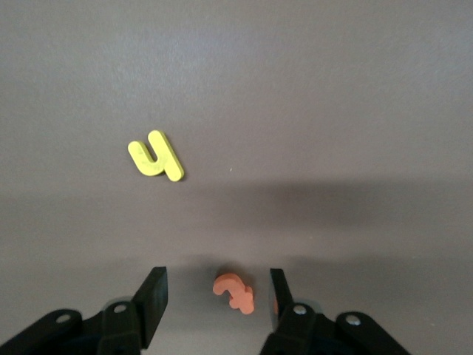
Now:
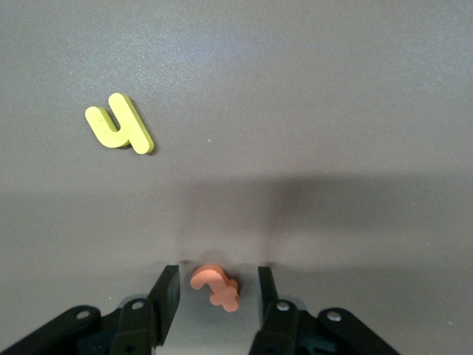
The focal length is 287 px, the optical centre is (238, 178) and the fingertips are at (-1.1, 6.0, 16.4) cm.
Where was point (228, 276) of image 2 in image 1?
[245, 284]
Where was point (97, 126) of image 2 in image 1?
[138, 158]
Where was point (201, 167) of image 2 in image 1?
[223, 191]
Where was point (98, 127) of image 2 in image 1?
[138, 158]
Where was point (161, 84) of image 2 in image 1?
[191, 122]
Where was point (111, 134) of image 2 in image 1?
[149, 165]
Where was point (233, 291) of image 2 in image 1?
[250, 296]
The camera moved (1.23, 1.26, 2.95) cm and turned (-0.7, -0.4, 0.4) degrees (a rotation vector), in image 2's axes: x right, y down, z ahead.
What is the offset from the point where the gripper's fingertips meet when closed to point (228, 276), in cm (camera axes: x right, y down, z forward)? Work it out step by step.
In image 1: (245, 284)
Lens distortion: small
With the camera's turn undone = (245, 284) rotated by (0.7, 0.4, -0.4) degrees = (248, 280)
Parallax in x = 248 - 228 = 20 px
Pixels from centre = 248 - 238 = 10 px
Depth = (focal length · move right - pixels from centre · move ahead) / parallax = (287 · 1.23 - 10 · 2.95) / 20 = (353.01 - 29.5) / 20 = 323.51 / 20 = 16.2 cm
Right of the camera = (x - centre x) · depth / focal length = (228 - 238) · 16.2 / 287 = -0.6 cm
Down from the camera = (y - centre y) · depth / focal length = (276 - 178) · 16.2 / 287 = 5.5 cm
Offset = (right, down, depth) - fingertips = (-0.6, 5.5, 16.2) - (-1.1, 6.0, 16.4) = (0.5, -0.5, -0.2) cm
Would closing now pinch that exact spot? yes
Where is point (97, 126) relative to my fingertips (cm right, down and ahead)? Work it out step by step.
In image 1: (138, 158)
Lens distortion: small
With the camera's turn undone = (138, 158) rotated by (0.7, 0.4, -0.4) degrees = (140, 155)
Parallax in x = 140 - 97 = 43 px
Pixels from centre = 140 - 238 = -98 px
Depth = (focal length · move right - pixels from centre · move ahead) / parallax = (287 · 1.23 - (-98) · 2.95) / 43 = (353.01 - (-289.1)) / 43 = 642.11 / 43 = 14.9 cm
Right of the camera = (x - centre x) · depth / focal length = (97 - 238) · 14.9 / 287 = -7.3 cm
Down from the camera = (y - centre y) · depth / focal length = (126 - 178) · 14.9 / 287 = -2.7 cm
Offset = (right, down, depth) - fingertips = (-7.3, -2.7, 14.9) - (-1.1, 6.0, 16.4) = (-6.2, -8.7, -1.5) cm
Would closing now pinch that exact spot? no
